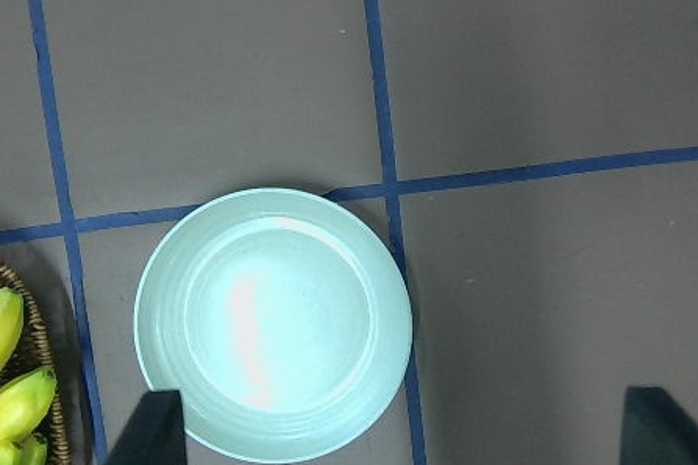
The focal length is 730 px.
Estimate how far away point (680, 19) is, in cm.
51.0
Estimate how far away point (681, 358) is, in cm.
53.4
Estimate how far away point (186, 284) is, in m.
0.525
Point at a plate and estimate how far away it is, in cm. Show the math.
Location: (272, 311)
Edge pixels: (135, 326), (411, 326)
Size in pixels = 411 - 135 = 276 px
Physical size ≈ 19.4 cm
Distance from the camera = focal length · physical size / size in pixels = 730 · 19.4 / 276 = 51.3 cm
